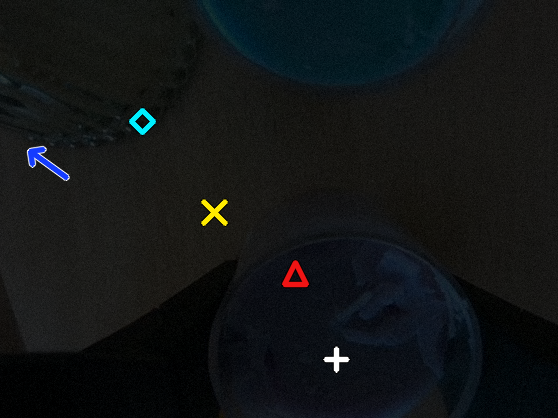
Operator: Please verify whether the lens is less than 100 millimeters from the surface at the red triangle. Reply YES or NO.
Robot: YES
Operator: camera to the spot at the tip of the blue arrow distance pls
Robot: 106 millimeters
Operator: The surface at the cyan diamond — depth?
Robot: 99 millimeters
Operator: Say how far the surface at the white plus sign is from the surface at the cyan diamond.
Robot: 75 millimeters
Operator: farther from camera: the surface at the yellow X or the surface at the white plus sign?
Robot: The surface at the yellow X
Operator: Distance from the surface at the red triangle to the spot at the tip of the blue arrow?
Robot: 84 millimeters
